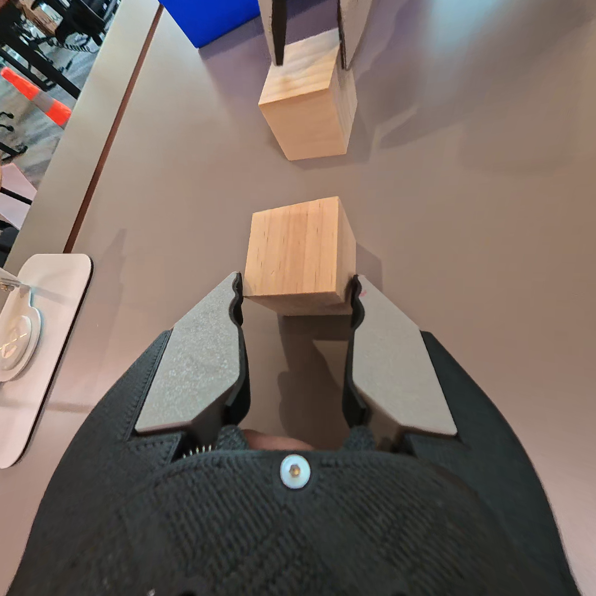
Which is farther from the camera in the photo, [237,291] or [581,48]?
[581,48]

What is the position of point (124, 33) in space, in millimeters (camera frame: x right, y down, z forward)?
(-320, -487, 460)

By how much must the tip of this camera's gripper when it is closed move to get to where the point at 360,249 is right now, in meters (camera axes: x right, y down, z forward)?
(0.042, -0.018, 0.014)

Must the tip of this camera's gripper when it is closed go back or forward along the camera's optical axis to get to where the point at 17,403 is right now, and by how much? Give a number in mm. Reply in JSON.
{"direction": "forward", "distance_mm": 110}

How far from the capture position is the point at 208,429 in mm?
65

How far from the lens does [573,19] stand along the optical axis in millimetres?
154

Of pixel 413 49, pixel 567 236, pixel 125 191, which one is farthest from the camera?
pixel 125 191

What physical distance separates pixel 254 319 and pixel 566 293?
0.174 meters

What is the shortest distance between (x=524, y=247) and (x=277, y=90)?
17.6 centimetres

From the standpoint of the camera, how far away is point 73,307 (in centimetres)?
27.2

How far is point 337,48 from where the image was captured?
0.507 ft

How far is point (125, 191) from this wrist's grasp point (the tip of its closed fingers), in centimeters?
28.4

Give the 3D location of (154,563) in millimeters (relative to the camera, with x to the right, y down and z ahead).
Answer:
(-22, 42, 39)

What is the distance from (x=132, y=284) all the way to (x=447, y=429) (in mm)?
281

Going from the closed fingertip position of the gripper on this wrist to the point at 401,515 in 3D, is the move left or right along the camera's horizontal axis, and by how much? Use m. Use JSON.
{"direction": "right", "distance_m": 0.019}

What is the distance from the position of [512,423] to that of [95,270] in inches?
14.89

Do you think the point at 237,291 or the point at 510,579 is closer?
the point at 510,579

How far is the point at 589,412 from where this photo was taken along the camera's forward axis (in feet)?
0.350

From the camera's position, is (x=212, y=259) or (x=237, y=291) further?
(x=212, y=259)

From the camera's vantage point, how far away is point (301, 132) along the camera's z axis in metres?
0.183

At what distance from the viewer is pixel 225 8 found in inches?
11.43

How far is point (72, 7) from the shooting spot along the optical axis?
179.6 centimetres

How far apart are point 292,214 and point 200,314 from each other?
0.236 ft

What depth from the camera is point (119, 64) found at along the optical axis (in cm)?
42.8

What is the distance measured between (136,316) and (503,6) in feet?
1.226

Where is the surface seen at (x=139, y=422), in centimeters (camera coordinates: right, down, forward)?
(-3.9, 3.1, 6.2)

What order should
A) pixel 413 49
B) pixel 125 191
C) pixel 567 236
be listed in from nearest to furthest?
pixel 567 236
pixel 413 49
pixel 125 191
